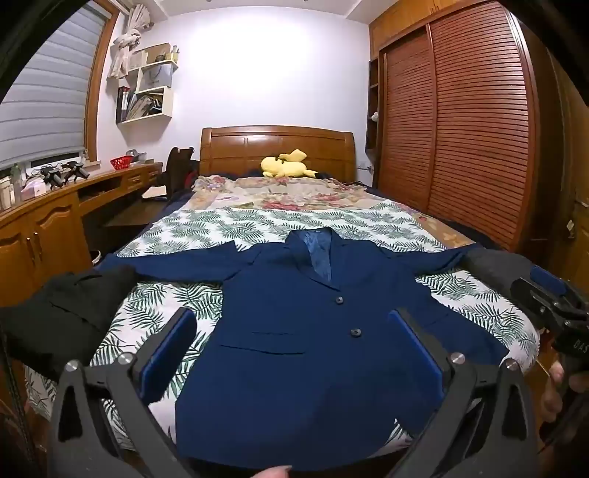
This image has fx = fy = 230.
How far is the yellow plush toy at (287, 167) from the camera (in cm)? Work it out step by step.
Real span ~ 38.6 cm
Edges: (260, 166), (305, 168)
Span in pixels = sqrt((305 - 260)**2 + (168 - 166)**2) = 45 px
Distance from the camera = focal length * real span / span in pixels = 230 * 38.6 / 45 = 197.3 cm
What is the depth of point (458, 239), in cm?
75.9
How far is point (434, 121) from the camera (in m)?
1.028
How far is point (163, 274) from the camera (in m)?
0.491
